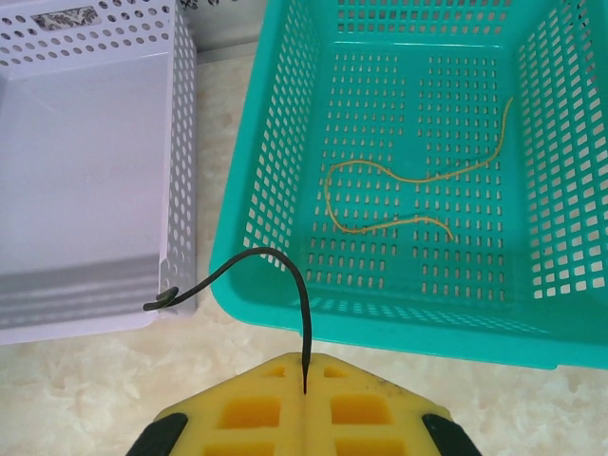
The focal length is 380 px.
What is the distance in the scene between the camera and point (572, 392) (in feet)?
0.922

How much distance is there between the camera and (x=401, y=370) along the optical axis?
29.8cm

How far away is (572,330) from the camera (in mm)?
225

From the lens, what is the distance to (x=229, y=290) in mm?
226

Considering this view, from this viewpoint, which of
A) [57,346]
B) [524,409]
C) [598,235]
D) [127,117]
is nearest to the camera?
[598,235]

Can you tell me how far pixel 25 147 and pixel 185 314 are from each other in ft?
0.911

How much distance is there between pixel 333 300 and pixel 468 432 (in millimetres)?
141

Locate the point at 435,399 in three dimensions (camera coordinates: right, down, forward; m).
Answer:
(0.102, 0.130, 0.289)

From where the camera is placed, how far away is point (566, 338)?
0.668 ft

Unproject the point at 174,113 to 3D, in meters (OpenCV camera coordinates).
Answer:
(-0.113, -0.103, 0.324)

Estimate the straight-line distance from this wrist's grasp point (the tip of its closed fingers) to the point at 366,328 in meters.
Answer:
0.124

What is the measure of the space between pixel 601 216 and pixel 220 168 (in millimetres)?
314

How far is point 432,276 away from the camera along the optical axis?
1.037ft

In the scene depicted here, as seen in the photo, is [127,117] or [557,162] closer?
[557,162]

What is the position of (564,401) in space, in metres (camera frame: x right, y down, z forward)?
(0.197, 0.128, 0.280)

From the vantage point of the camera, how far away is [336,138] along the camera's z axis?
14.59 inches

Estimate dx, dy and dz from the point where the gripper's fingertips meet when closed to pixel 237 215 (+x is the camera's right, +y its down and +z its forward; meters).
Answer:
(-0.044, -0.046, 0.149)

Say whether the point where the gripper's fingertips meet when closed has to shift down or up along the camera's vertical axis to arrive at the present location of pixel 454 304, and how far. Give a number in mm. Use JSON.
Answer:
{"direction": "down", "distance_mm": 24}

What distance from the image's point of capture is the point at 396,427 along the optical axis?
6.0 centimetres

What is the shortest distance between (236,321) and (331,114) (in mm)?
222

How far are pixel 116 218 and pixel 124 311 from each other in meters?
0.093

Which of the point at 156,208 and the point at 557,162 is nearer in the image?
the point at 557,162

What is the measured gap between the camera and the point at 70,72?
436mm

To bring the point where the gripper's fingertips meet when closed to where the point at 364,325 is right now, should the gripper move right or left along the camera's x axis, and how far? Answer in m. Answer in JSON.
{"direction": "right", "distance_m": 0.033}

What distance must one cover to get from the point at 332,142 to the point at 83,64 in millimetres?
314

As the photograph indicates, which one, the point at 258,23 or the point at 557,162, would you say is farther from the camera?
the point at 258,23

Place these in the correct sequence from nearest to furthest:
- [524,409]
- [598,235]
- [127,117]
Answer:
[598,235]
[524,409]
[127,117]
